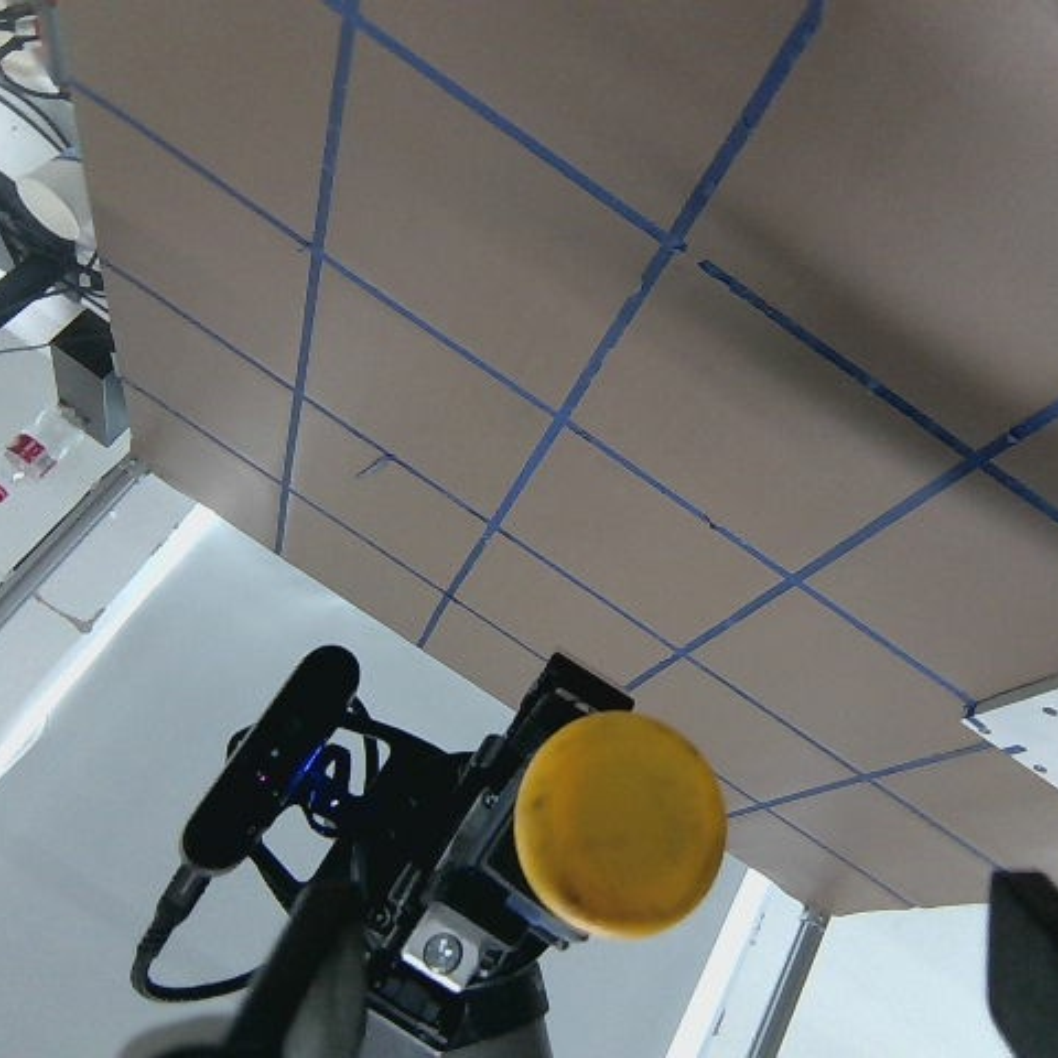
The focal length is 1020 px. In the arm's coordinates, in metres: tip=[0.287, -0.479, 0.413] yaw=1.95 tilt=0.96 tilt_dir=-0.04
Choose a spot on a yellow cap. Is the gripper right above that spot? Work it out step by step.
Yellow cap: at (618, 823)
Going straight down, the gripper lands at: (681, 883)
Offset right in the picture ~ -0.014 m
Offset up in the picture ~ 0.000 m
Picture right, in the arm's axes = (cos(yaw), sin(yaw)) = (cos(1.95), sin(1.95)) = (-0.370, 0.929)
Picture up, in the arm's axes = (-sin(yaw), cos(yaw)) = (-0.929, -0.370)
Move = offset right * picture right + offset up * picture up = -0.014 * (-0.370, 0.929) + 0.000 * (-0.929, -0.370) = (0.005, -0.013) m
Target = tip + move = (0.287, -0.479) + (0.005, -0.013) = (0.292, -0.492) m
Distance to move = sqrt(0.005**2 + (-0.013)**2) = 0.014 m
Lined up (within 0.02 m)? 0.014 < 0.02, so yes
